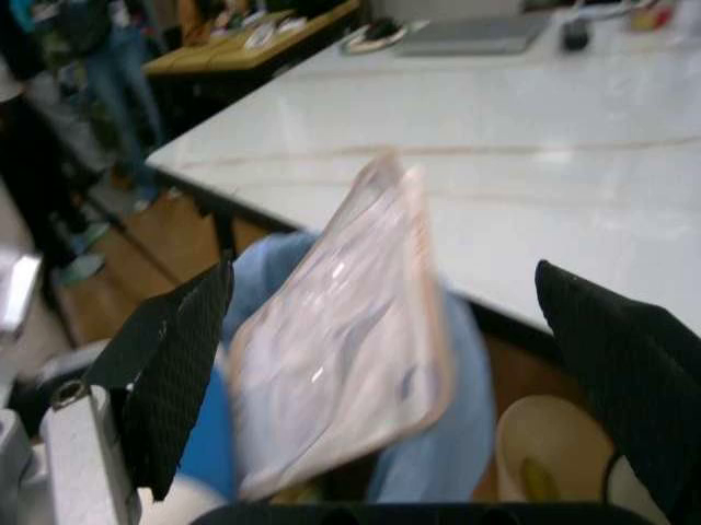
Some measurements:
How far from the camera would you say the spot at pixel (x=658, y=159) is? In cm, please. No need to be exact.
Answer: 38 centimeters
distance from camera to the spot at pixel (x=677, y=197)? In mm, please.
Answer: 338 millimeters
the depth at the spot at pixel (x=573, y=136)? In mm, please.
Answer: 452 millimeters
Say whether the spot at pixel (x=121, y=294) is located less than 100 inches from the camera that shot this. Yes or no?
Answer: yes
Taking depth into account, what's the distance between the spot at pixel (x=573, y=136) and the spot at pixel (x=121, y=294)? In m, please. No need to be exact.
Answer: 2.10 meters
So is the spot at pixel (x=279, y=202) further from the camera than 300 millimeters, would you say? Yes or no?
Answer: yes
